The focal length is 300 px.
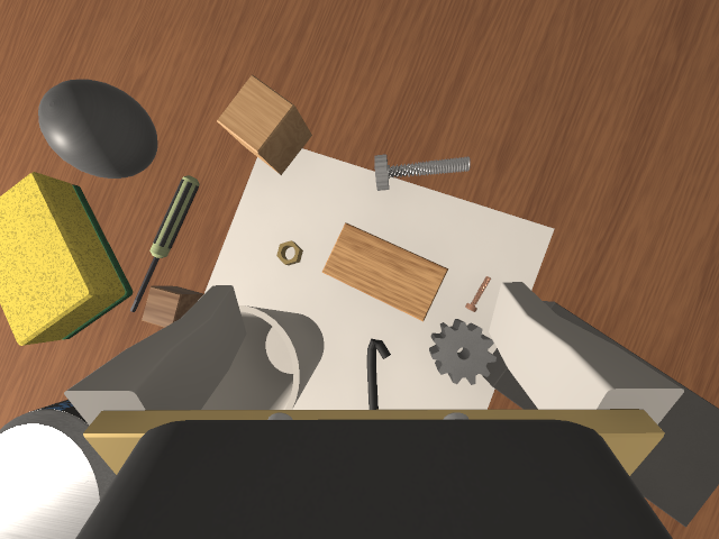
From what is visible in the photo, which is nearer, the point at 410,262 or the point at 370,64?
the point at 410,262

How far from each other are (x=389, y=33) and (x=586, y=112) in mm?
155

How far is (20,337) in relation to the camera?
21.9cm

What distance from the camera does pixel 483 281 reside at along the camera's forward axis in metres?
0.203

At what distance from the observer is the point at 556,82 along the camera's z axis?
0.690ft

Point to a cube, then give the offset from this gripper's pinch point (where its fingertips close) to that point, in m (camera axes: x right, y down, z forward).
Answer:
(169, 304), offset (-0.138, 0.011, 0.107)

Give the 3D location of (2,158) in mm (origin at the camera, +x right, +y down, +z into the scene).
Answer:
(-331, -103, 277)

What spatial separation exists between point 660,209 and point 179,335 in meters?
0.276

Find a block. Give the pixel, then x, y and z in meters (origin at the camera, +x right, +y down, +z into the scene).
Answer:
(385, 271), at (0.017, 0.001, 0.189)

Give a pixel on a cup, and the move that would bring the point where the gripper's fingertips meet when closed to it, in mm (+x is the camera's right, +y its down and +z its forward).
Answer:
[270, 362], offset (-69, 54, 115)

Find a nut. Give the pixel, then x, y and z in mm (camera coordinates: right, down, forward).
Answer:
(283,250), at (-57, -14, 226)

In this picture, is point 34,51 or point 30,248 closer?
point 30,248

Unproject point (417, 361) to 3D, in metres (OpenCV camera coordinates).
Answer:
(0.041, 0.065, 0.210)

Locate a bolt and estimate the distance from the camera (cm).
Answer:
(478,295), 20.3 cm

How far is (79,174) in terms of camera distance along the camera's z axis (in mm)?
264

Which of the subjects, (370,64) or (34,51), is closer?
(370,64)

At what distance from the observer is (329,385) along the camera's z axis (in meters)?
0.218

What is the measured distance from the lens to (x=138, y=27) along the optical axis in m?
0.265

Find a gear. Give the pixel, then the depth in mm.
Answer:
(467,357), 186 mm

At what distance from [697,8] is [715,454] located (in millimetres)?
278

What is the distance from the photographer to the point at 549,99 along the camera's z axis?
0.210 metres

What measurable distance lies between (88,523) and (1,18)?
0.483 meters

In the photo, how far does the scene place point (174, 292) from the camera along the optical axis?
0.700ft
